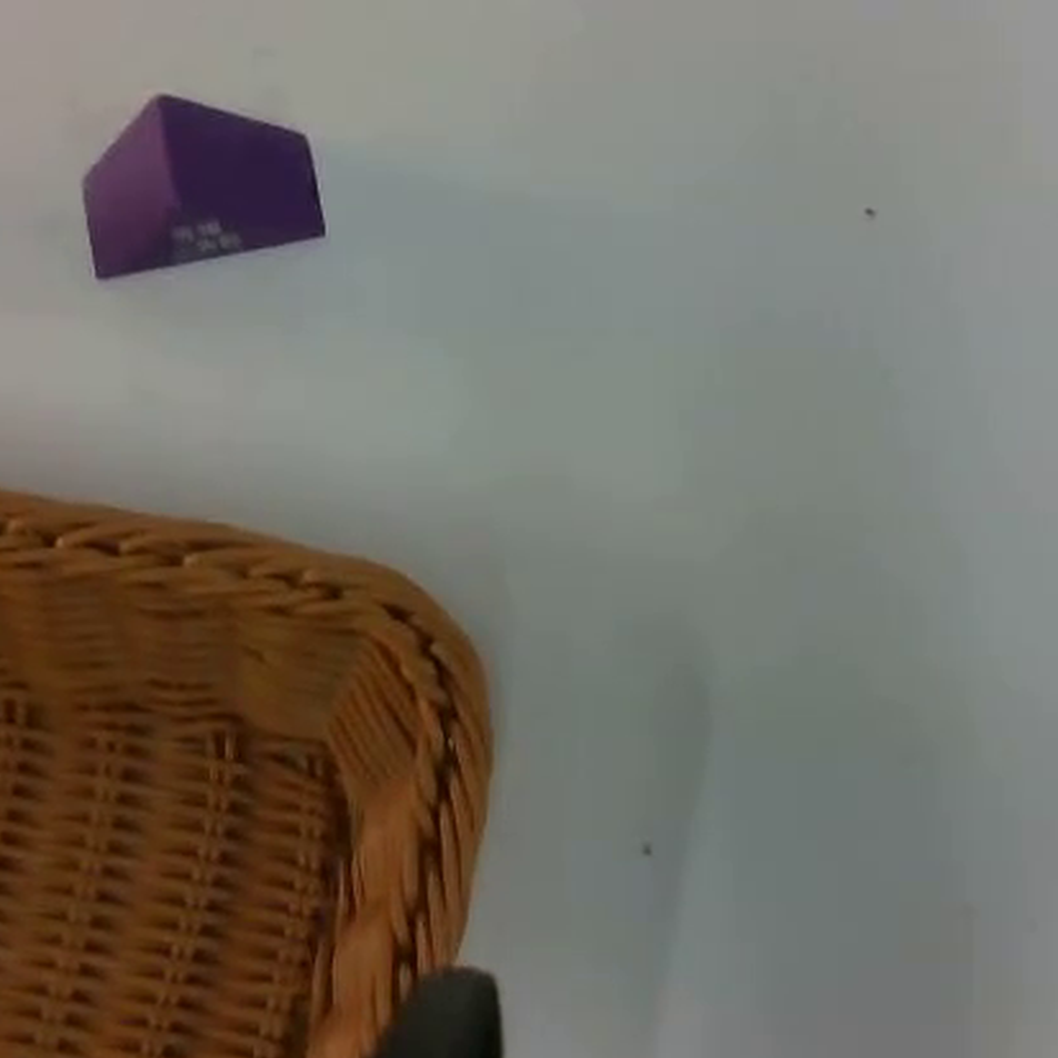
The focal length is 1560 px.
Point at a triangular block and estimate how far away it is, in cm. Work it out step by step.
Location: (201, 188)
Edge pixels: (82, 198), (311, 153)
Span in pixels = √((311 - 82)² + (198 - 153)²) = 233 px
Real span ≈ 5.9 cm
Depth = focal length × real span / span in pixels = 1560 × 5.9 / 233 = 39.5 cm
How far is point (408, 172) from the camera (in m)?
0.400
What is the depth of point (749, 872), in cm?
35.6
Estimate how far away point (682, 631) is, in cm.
37.0
